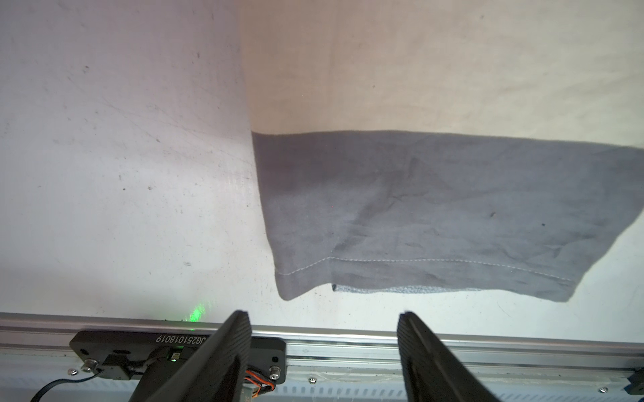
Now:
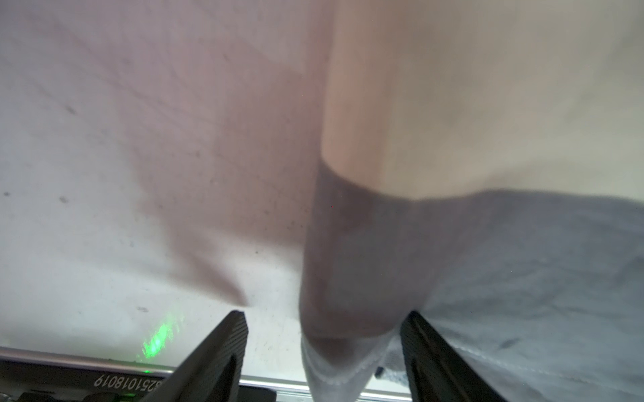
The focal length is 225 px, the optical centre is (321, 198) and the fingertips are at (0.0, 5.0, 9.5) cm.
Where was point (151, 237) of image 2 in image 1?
[192, 204]
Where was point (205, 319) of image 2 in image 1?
[227, 271]
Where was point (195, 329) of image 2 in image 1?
[221, 280]
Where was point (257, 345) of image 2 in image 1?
[262, 288]
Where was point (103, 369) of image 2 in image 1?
[160, 330]
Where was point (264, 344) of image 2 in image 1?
[266, 286]
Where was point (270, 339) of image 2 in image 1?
[269, 280]
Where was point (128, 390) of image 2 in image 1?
[178, 343]
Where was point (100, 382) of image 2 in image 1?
[160, 339]
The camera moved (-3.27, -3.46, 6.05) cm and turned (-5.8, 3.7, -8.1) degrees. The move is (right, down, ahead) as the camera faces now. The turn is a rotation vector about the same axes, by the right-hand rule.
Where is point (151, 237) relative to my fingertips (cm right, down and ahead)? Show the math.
Match in image 1: (192, 204)
Lens distortion: small
Corrected for the turn = (192, 204) rotated by (5.8, -3.7, 8.1) degrees = (173, 161)
Shift in y = 161 - 237 = -76 px
Pixels from centre = 161 - 198 = -37 px
Depth = (focal length * move down - pixels from centre * move ahead) / shift = (225 * (-3.46) - (-37) * 6.05) / (-76) = (-778.5 - (-223.85)) / (-76) = -554.65 / (-76) = 7.3 cm
Right of the camera = (x - centre x) * depth / focal length = (151 - 321) * 7.3 / 225 = -5.5 cm
Down from the camera = (y - centre y) * depth / focal length = (237 - 198) * 7.3 / 225 = 1.3 cm
From the fingertips = (right, down, depth) - fingertips = (-5.5, 1.3, 7.3) - (0.0, 5.0, 9.5) = (-5.5, -3.7, -2.2) cm
Between the fingers? no
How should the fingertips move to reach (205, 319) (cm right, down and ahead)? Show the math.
Match in image 1: (227, 271)
Lens distortion: small
Corrected for the turn = (227, 271) rotated by (5.8, -3.7, 8.1) degrees = (204, 234)
Shift in y = 234 - 319 = -85 px
Pixels from centre = 234 - 198 = 36 px
Depth = (focal length * move down - pixels from centre * move ahead) / shift = (225 * (-3.46) - 36 * 6.05) / (-85) = (-778.5 - 217.8) / (-85) = -996.3 / (-85) = 11.7 cm
Right of the camera ≈ -6.1 cm
Down from the camera ≈ 5.9 cm
From the fingertips = (right, down, depth) - fingertips = (-6.1, 5.9, 11.7) - (0.0, 5.0, 9.5) = (-6.1, 0.9, 2.2) cm
Between the fingers? no
